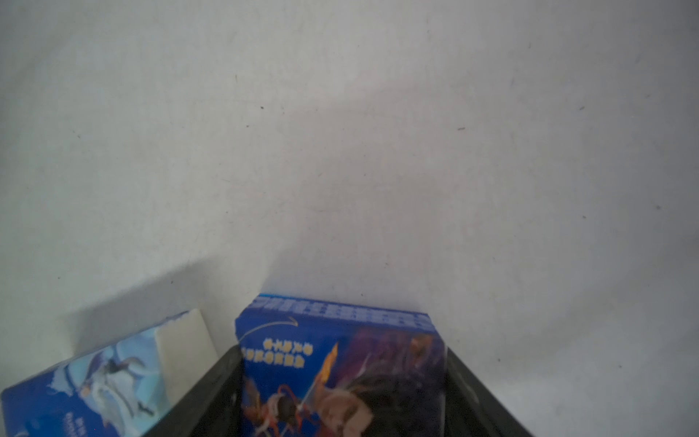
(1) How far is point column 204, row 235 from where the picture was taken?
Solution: around 11.2 cm
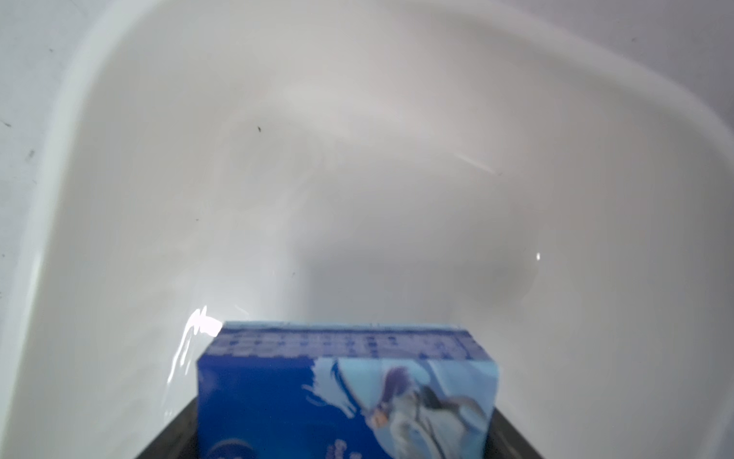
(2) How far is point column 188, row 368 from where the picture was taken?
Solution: around 13.2 cm
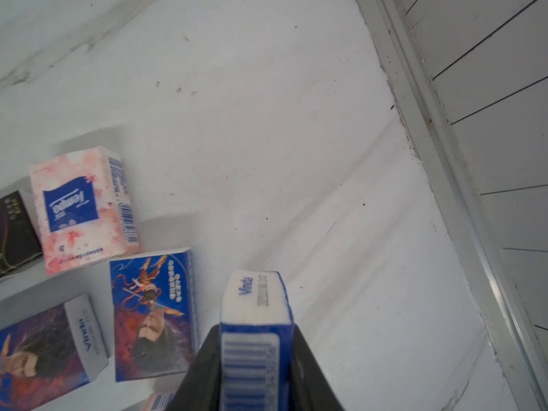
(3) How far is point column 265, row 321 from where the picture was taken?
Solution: around 6.8 cm
